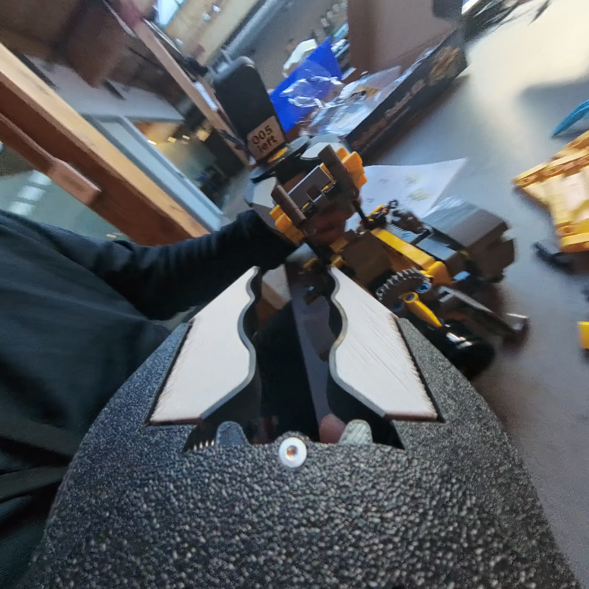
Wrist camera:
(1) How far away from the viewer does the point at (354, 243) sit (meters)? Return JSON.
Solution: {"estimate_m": 0.162}
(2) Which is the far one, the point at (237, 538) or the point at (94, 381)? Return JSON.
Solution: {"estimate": "point at (94, 381)"}
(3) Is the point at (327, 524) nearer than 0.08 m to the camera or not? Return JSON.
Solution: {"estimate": true}
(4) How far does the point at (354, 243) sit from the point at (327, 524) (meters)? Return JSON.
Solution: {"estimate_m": 0.144}
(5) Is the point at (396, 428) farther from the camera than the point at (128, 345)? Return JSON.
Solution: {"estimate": false}
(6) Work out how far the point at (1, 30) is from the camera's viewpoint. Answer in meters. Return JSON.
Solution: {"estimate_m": 2.995}
